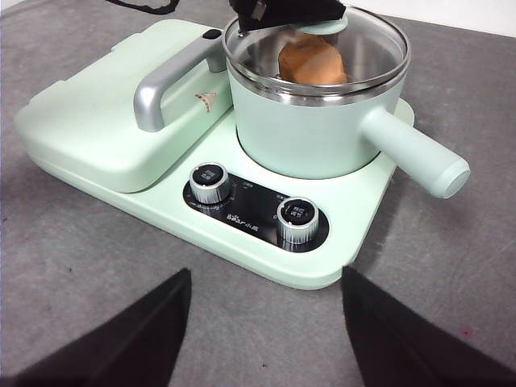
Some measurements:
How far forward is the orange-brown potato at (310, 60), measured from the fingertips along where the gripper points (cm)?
around 22.5 cm
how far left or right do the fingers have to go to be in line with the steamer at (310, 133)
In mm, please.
right by 36 mm
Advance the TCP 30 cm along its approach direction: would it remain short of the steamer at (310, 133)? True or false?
false
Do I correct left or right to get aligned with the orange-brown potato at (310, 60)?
right
